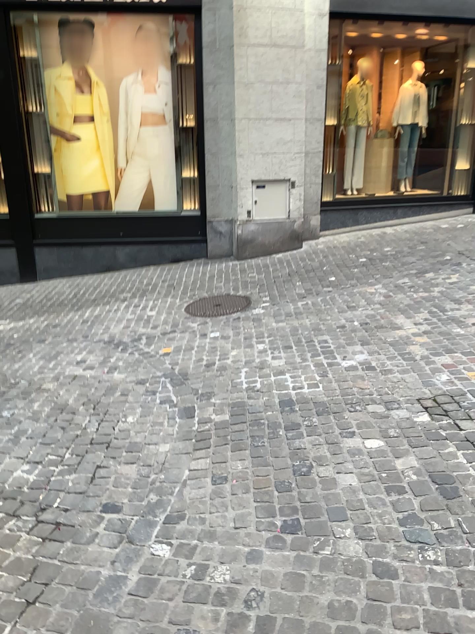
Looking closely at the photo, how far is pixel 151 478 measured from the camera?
2.60m

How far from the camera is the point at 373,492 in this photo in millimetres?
2340

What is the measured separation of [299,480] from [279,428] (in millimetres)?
519

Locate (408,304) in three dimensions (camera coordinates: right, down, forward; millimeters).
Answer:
(1585, -50, 4855)

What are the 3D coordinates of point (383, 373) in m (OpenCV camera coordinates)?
(0.98, 0.43, 3.51)

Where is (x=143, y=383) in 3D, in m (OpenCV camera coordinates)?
(-0.66, 0.53, 3.75)

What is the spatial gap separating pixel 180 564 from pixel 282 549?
1.31 feet

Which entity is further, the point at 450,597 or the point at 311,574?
the point at 311,574

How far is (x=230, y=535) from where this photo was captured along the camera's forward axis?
217 cm

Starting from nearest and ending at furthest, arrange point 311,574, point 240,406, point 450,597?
point 450,597
point 311,574
point 240,406

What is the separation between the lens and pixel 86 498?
2.45 meters

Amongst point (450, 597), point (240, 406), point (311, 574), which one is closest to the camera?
point (450, 597)

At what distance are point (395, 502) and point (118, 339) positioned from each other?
3.08 meters

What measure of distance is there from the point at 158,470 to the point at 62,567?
71cm

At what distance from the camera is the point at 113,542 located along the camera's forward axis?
216cm

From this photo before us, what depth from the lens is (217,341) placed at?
4.48 meters

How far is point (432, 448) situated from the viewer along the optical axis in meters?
2.64

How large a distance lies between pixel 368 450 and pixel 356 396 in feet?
2.04

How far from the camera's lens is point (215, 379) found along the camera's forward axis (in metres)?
3.75

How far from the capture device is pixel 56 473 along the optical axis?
104 inches

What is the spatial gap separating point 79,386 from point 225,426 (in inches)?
48.7
